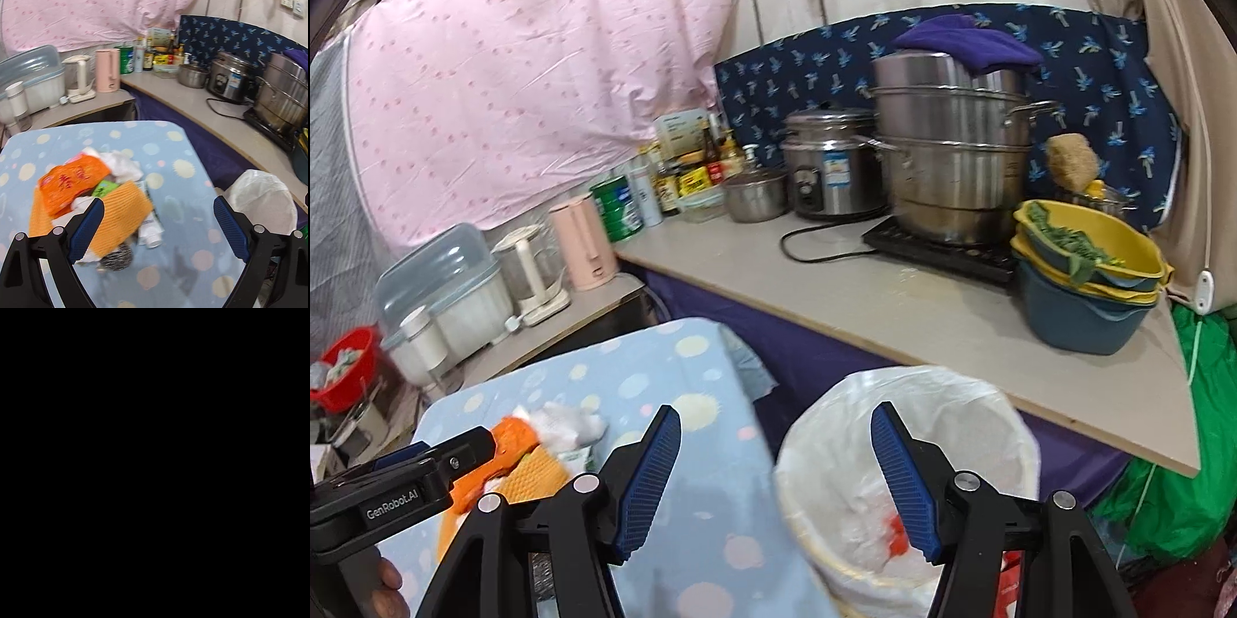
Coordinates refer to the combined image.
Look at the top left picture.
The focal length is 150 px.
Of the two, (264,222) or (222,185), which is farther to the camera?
(222,185)

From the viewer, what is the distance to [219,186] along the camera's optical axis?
2.239 feet

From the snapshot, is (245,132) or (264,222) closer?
(264,222)

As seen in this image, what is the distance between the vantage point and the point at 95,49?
29.40 inches

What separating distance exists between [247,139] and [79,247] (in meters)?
0.592

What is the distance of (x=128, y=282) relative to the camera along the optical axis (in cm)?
19.7

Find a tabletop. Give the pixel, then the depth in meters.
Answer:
(182,148), 0.468 meters

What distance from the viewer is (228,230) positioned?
0.082 m

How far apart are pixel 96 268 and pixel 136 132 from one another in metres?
0.393

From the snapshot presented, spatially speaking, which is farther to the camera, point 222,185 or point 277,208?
point 222,185

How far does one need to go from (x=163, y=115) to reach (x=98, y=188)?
1.893 ft

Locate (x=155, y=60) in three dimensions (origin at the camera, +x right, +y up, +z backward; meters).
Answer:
(0.004, 0.651, -0.933)

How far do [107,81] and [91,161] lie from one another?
0.607 meters

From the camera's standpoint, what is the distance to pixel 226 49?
30.86 inches

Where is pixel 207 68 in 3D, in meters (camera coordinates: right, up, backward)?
(0.412, 0.663, -1.000)

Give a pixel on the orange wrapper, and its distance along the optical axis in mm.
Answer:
[72, 185], 251 mm

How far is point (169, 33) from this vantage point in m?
0.969

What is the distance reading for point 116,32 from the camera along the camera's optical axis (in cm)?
74.0

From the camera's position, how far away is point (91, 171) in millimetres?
283
